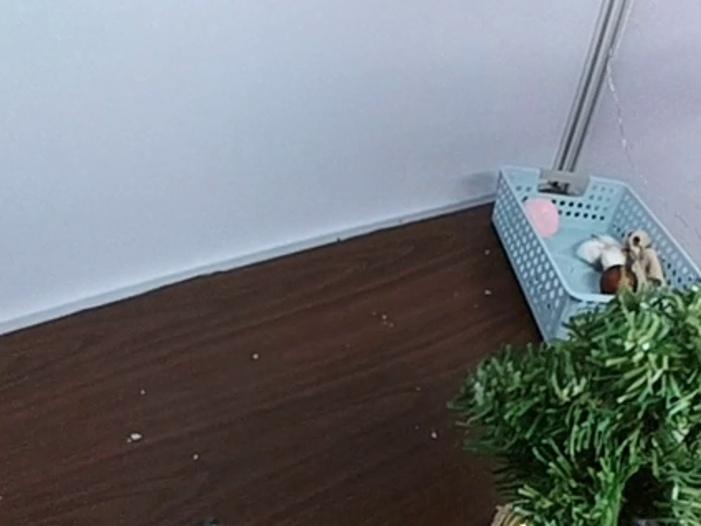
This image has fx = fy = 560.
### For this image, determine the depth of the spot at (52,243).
About 51.5 cm.

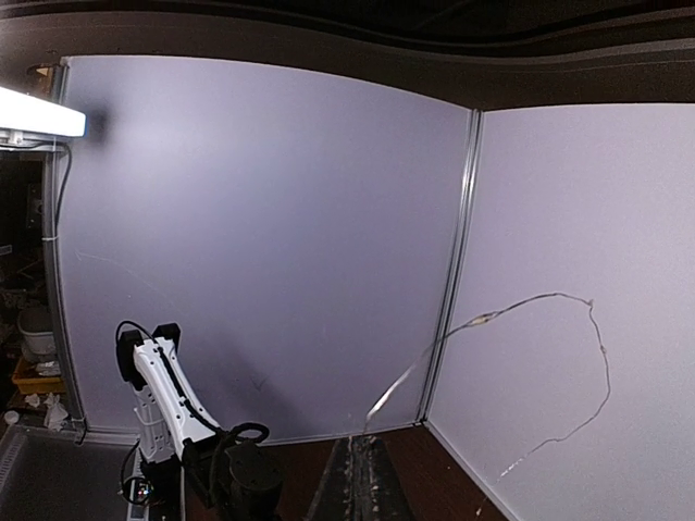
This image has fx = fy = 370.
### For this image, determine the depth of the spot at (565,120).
About 65.8 cm.

